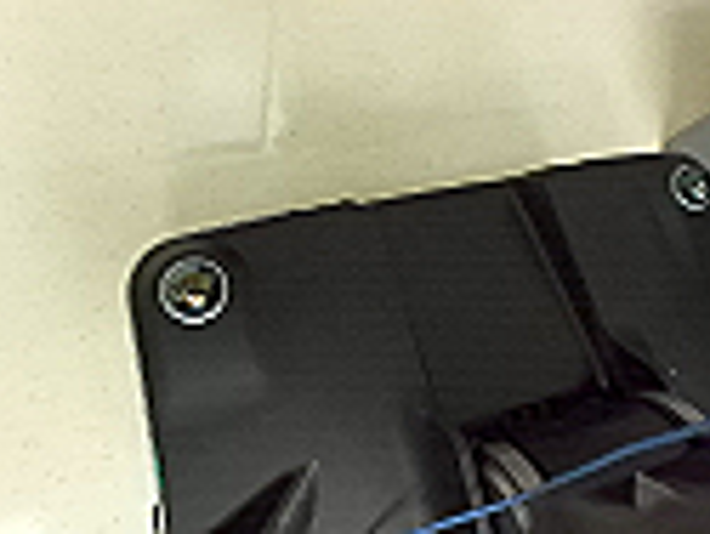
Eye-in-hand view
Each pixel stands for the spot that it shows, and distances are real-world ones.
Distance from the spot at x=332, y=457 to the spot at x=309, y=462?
18 mm.
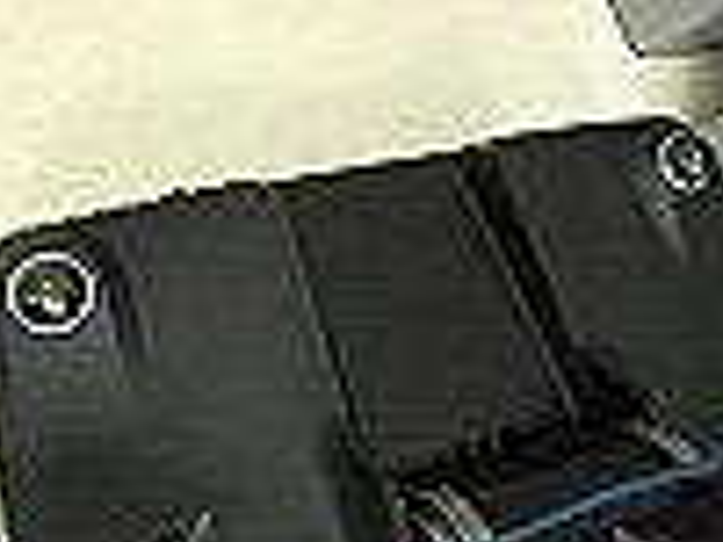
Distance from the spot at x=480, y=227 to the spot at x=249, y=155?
334 mm.
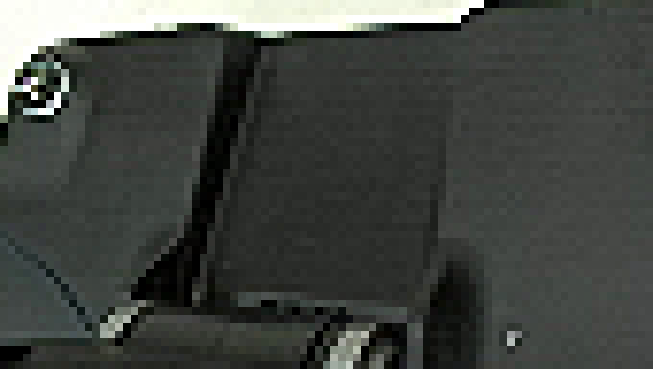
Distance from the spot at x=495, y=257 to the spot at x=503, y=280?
15 mm.
